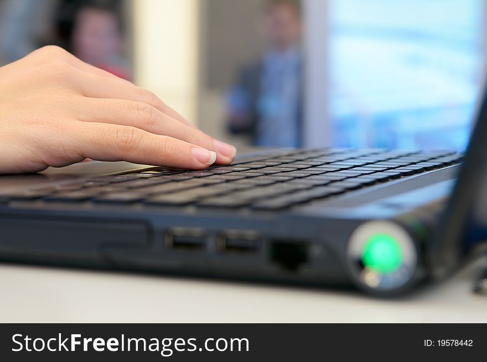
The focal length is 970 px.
Q1. What's the overall length of the keyboard key near x=72, y=195? Tell me briefly.
A1. It measures roughly 20 millimetres.

Q2. Estimate the physical length of the usb port near x=238, y=242 from the picture. Tell me briefly.
A2. Roughly 13 millimetres at its longest.

Q3. width of the green indicator light? Tell me briefly.
A3. Best guess: 12 millimetres.

Q4. What's the spatial distance between the keyboard key near x=72, y=195 and the green indicator light near x=382, y=253? Tell me briefly.
A4. They're about 118 millimetres apart.

Q5. So how far away from us is the usb port near x=238, y=242 in this picture? Tell me briefly.
A5. It's 302 millimetres away.

Q6. Tell me the distance from the viewpoint to the green indicator light. Tell me briefly.
A6. 282 millimetres, roughly.

